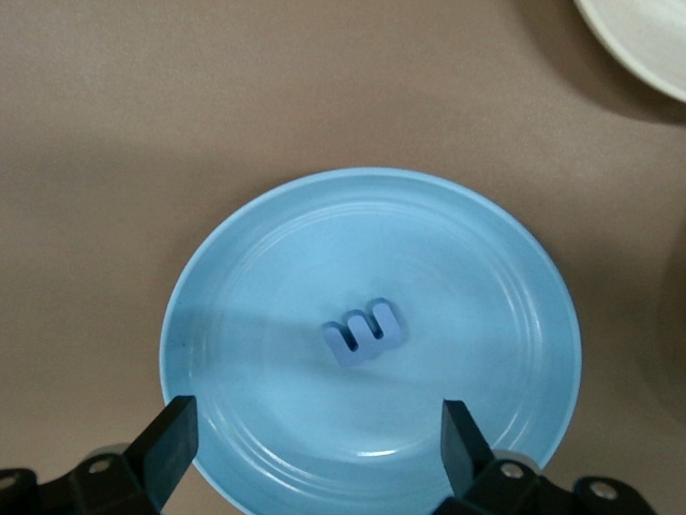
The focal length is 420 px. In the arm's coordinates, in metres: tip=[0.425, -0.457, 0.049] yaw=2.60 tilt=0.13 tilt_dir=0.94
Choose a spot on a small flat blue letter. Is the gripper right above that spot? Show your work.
Small flat blue letter: pixel (366, 332)
Spot straight below the gripper: (327, 359)
Error right in the image: about 0.020 m
Error up in the image: about 0.019 m
Image right, in the arm's axes = (cos(yaw), sin(yaw)) = (cos(2.60), sin(2.60)) = (-0.857, 0.516)
Image up, in the arm's axes = (-sin(yaw), cos(yaw)) = (-0.516, -0.857)
Move = error right * image right + error up * image up = 0.020 * (-0.857, 0.516) + 0.019 * (-0.516, -0.857) = (-0.027, -0.006) m
New position = tip + move = (0.425, -0.457) + (-0.027, -0.006) = (0.398, -0.463) m
Distance to move = sqrt((-0.027)^2 + (-0.006)^2) = 0.028 m
Lined up (within 0.02 m)? 0.028 >= 0.02, so no
